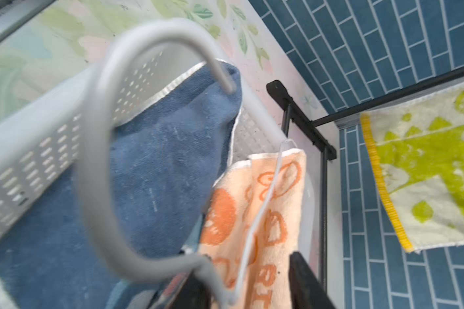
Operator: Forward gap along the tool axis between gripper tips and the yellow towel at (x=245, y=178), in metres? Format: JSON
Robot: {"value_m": 0.116}
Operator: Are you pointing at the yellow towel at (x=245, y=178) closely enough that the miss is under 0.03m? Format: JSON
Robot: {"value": false}
